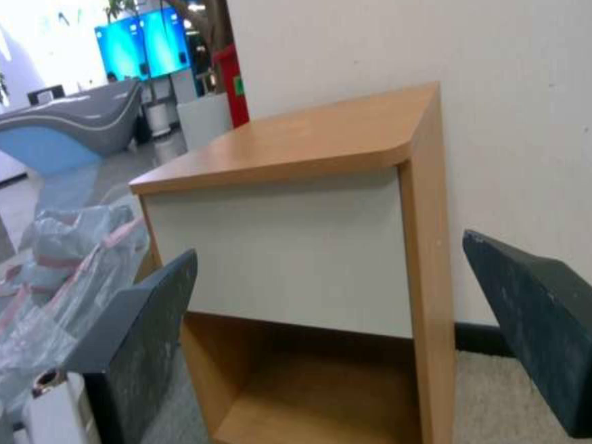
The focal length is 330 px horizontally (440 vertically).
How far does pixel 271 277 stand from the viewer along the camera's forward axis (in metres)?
0.430

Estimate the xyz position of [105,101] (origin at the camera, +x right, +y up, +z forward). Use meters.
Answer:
(-2.991, 1.424, 5.240)

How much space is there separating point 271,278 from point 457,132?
416mm

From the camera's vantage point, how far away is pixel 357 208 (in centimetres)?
33.9

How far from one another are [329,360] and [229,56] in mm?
671

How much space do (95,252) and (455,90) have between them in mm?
859

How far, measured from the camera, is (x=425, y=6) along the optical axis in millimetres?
568

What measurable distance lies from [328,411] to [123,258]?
1.929ft

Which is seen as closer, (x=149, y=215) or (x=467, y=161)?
(x=149, y=215)

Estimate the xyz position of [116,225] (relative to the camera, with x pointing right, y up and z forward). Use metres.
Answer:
(-0.579, -0.007, 1.079)

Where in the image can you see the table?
(298, 141)

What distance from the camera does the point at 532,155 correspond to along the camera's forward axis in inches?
22.40

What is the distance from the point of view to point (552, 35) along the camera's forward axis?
1.670 feet

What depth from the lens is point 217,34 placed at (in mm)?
1206

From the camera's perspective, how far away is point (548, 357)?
8.2 centimetres

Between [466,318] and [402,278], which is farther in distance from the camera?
[466,318]

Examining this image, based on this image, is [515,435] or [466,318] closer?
[515,435]

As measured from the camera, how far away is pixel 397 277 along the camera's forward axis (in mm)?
347
